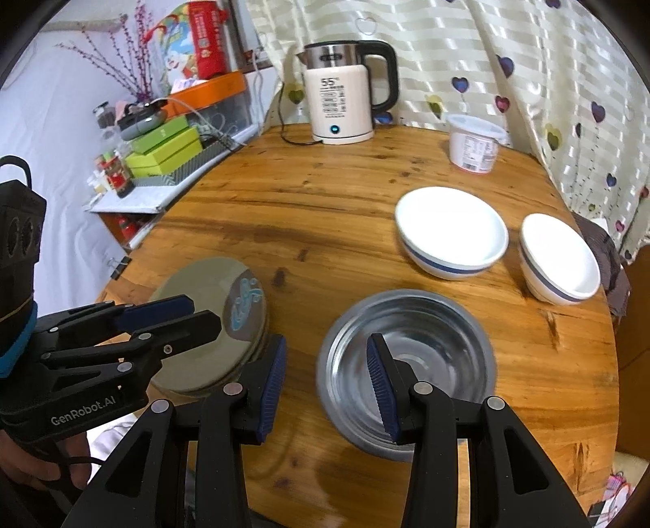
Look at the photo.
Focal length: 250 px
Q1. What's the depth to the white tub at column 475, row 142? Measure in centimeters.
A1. 31.7

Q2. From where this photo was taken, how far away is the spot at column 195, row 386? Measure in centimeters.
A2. 16.8

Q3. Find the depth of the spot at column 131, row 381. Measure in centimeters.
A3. 6.7

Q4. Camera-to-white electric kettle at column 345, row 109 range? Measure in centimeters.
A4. 42.8

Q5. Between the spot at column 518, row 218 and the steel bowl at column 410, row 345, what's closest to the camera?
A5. steel bowl at column 410, row 345

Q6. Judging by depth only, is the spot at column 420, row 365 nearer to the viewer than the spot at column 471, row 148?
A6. Yes

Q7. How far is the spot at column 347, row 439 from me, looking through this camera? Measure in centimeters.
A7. 12.9

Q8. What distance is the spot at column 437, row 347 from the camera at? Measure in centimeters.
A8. 18.7

